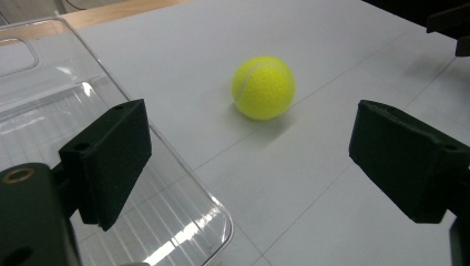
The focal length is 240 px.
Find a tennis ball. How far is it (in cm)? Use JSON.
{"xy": [263, 83], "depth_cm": 22.5}
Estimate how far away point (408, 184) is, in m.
0.071
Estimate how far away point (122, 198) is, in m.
0.078
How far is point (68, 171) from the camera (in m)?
0.065
